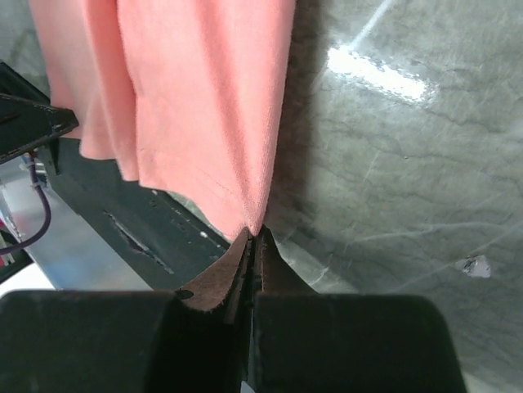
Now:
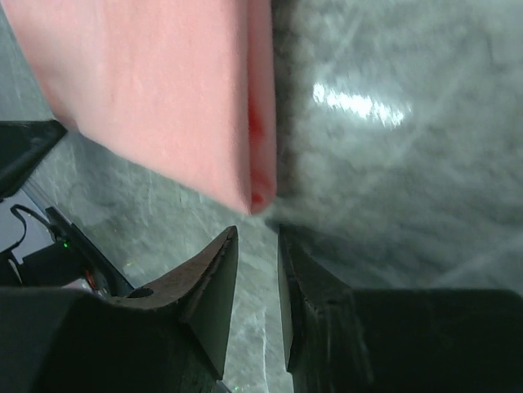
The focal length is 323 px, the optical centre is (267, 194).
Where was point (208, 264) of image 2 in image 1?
on the gripper
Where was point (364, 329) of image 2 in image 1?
on the gripper
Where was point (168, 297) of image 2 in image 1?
on the gripper
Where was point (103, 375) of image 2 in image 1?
on the gripper
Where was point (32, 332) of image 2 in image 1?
on the gripper
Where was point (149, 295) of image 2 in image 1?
on the gripper
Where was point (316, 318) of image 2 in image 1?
on the gripper
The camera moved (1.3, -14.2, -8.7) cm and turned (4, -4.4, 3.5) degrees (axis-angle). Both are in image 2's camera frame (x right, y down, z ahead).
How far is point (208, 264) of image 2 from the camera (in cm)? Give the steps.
Match in image 1: it moves with the camera, so can't triangulate
Depth ≈ 9.8 cm
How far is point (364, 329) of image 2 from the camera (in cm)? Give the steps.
Match in image 1: it moves with the camera, so can't triangulate
Depth ≈ 3.1 cm
